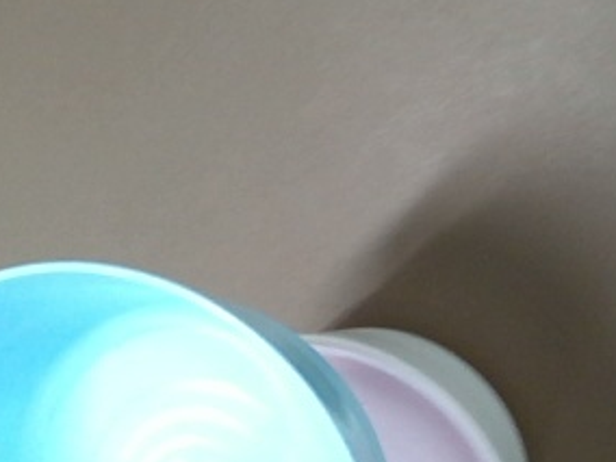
Prompt: Compare the depth of pixel (185, 63) and pixel (7, 298); which is closer to the camera?
Response: pixel (7, 298)

Prompt: Depth estimate for pixel (14, 29), please. (in cm) Just the number.
Response: 33.4

Prompt: Work out which of pixel (595, 109) and pixel (31, 111) is closer to the camera.
Response: pixel (595, 109)

Prompt: So how far away from us is pixel (139, 231) in this picture? (in cm) Just the number.
Response: 32.1

Prompt: depth of pixel (371, 50)
(in cm) Just the number.
Response: 26.3

